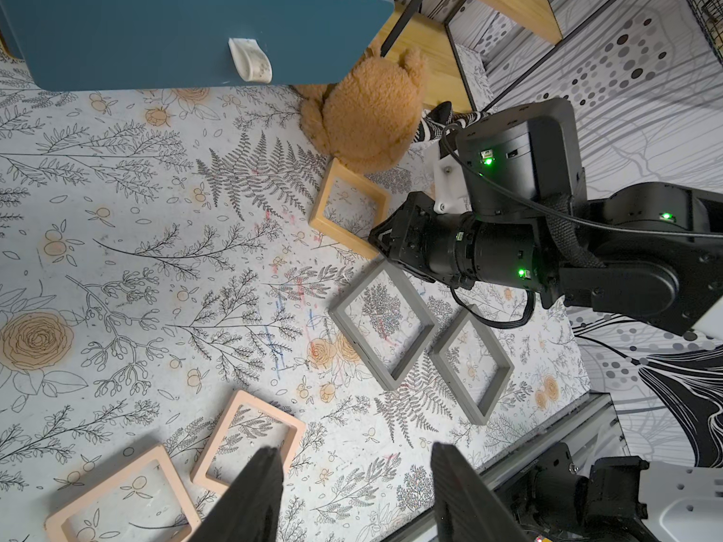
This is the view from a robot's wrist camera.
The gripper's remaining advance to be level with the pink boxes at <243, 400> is 14 centimeters.
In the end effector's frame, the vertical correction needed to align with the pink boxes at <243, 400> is 12 centimeters down.
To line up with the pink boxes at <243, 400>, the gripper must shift left.
